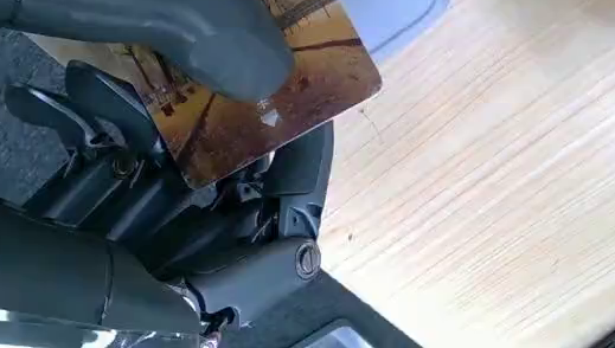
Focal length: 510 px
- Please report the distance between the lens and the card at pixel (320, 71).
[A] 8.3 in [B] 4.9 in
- [B] 4.9 in
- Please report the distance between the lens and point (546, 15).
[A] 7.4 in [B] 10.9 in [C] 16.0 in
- [A] 7.4 in
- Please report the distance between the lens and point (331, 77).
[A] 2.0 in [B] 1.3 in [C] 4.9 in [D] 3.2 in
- [C] 4.9 in
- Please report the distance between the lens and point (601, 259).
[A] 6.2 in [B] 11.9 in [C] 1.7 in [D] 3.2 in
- [B] 11.9 in
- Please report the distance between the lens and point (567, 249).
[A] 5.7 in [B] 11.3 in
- [B] 11.3 in
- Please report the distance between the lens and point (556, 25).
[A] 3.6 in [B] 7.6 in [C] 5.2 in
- [B] 7.6 in
